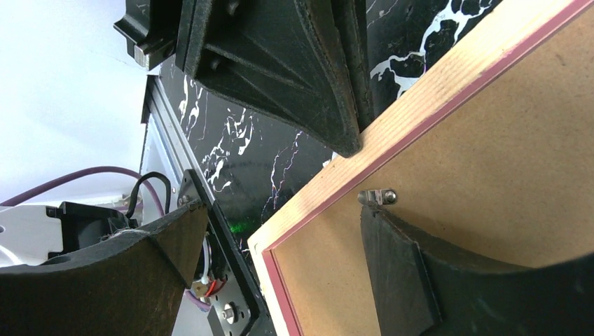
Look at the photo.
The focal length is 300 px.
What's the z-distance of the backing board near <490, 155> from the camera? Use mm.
109 millimeters
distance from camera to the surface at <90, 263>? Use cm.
7.0 centimeters
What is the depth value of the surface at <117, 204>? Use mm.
583 millimeters
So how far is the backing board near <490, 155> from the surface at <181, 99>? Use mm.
367 millimeters
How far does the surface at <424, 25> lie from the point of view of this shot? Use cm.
13.6 centimeters
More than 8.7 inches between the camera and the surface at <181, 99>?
Yes
